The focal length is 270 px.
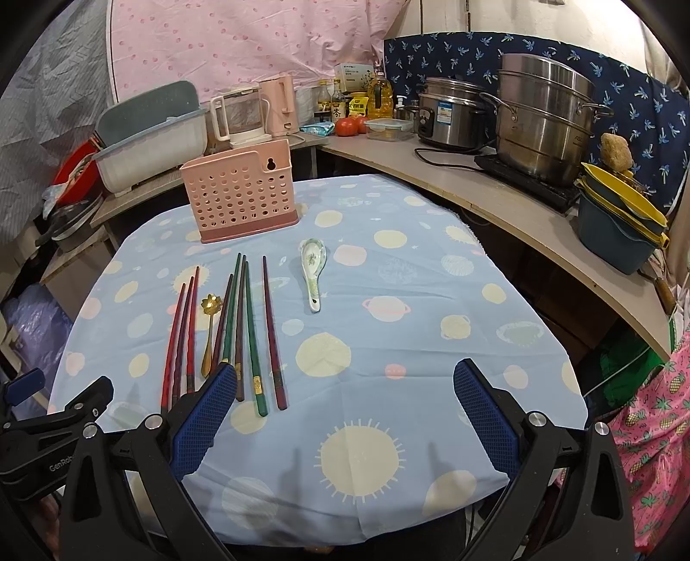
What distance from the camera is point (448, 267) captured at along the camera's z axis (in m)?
0.36

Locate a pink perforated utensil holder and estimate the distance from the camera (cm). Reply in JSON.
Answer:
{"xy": [239, 194], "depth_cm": 39.9}

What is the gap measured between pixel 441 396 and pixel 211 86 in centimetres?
120.7

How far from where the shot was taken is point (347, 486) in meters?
0.16

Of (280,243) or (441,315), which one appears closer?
(441,315)

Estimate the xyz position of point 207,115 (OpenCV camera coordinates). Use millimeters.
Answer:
(-474, -592, 673)

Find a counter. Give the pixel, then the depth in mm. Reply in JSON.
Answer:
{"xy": [495, 202], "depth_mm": 470}

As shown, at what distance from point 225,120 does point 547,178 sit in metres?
0.99

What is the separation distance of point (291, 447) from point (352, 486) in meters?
0.06

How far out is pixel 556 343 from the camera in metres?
0.25

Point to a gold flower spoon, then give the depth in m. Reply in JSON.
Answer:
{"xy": [209, 328], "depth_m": 0.286}

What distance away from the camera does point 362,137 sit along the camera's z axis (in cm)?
89.7

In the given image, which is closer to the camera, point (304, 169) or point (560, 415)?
point (560, 415)

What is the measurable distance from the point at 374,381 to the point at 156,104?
109.1 cm

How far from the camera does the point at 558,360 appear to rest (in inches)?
9.20

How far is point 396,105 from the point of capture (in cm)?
103.0

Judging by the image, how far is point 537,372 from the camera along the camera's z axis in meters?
0.23

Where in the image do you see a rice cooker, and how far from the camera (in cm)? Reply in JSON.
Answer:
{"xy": [453, 112], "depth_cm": 66.9}

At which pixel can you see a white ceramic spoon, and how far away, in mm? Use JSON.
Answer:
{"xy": [313, 269], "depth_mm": 356}

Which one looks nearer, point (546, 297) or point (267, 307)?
point (267, 307)

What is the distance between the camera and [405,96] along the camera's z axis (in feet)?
3.34

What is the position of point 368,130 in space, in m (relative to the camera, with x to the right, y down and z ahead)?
(0.077, -0.581, 0.850)
